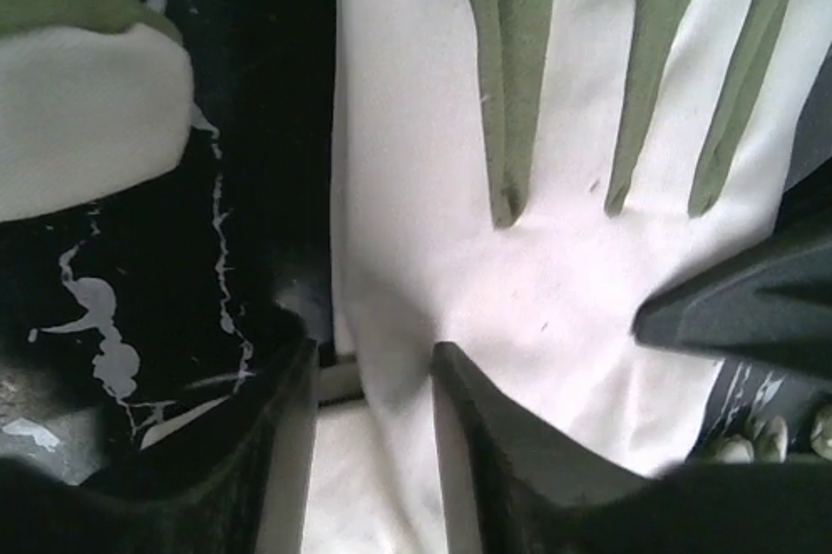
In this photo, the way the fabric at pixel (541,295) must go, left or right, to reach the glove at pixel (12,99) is left.
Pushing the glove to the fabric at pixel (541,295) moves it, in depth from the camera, farther
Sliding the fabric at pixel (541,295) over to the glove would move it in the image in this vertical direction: up.
